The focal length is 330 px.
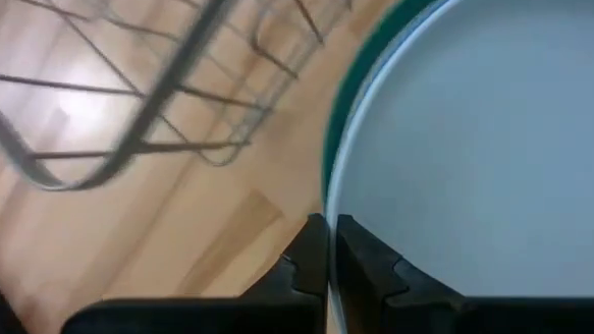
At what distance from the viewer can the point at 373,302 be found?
64 millimetres

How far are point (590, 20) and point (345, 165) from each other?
10.0 cm

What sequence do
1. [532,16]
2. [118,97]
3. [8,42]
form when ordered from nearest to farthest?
[532,16] → [118,97] → [8,42]

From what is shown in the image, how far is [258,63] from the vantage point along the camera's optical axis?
9.81 inches

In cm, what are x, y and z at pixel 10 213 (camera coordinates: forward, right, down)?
(34.9, -30.3, 4.9)

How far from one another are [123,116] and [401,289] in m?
0.301

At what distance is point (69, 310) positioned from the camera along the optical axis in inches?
12.32

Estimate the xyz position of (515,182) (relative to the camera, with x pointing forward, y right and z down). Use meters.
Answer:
(0.128, 0.086, 0.006)

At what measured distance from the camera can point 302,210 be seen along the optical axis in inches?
9.16

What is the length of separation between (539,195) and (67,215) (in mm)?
371

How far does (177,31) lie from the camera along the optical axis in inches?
10.91

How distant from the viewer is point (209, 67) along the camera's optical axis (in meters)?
0.265

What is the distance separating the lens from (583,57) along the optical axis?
0.120 m

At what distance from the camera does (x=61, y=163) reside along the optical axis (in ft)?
1.060

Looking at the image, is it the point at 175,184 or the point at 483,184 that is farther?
the point at 175,184

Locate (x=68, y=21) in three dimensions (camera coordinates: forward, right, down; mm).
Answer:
(325, -224, -143)

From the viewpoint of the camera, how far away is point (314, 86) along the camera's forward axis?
0.764 ft

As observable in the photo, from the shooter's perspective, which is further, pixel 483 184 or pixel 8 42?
pixel 8 42

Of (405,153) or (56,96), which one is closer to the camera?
(405,153)

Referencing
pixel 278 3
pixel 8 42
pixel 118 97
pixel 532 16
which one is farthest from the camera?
pixel 8 42

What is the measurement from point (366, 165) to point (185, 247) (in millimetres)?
202

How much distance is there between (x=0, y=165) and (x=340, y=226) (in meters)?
0.425

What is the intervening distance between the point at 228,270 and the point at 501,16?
0.228m
